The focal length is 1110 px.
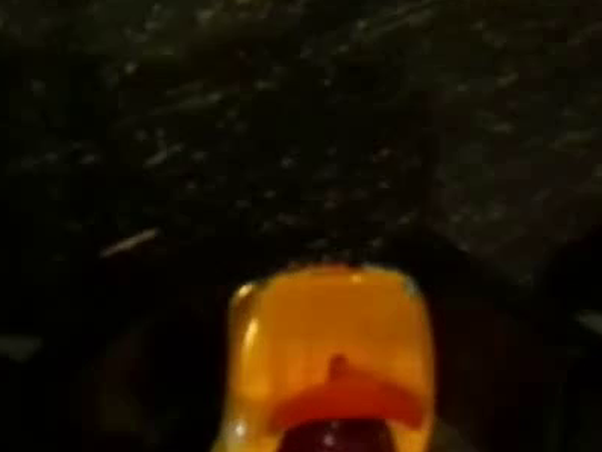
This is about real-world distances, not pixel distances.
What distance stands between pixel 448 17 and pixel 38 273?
79mm

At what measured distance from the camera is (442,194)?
195 mm

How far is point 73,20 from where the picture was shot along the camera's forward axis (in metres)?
0.162

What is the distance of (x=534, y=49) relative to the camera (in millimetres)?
197

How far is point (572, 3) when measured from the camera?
0.199 meters

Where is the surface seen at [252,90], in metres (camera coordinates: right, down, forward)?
(-0.008, -0.021, 0.176)

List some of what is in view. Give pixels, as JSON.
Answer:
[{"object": "small yellow-orange toy car", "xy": [329, 332]}]

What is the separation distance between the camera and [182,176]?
17.4cm

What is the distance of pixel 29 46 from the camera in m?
0.159

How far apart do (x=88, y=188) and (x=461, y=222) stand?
6.6cm

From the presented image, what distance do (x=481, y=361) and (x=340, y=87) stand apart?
57 millimetres

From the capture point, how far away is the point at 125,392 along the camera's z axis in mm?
118

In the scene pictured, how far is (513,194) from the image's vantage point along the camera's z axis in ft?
0.659

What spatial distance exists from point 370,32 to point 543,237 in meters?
0.050

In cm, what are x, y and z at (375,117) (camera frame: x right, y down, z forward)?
(1.2, -1.8, 18.6)
